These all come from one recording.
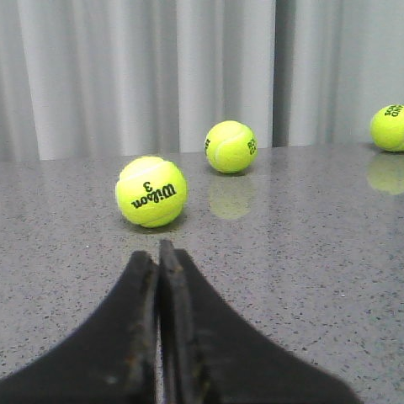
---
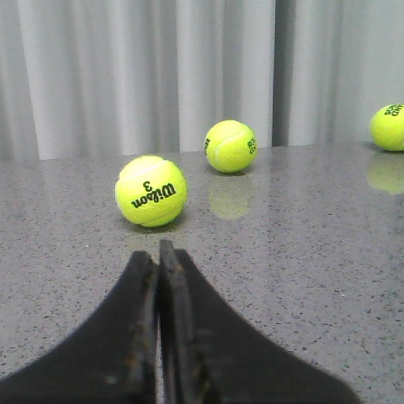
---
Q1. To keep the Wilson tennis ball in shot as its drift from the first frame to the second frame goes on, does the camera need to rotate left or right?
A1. right

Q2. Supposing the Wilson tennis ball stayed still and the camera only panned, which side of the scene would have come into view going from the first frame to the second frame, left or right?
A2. left

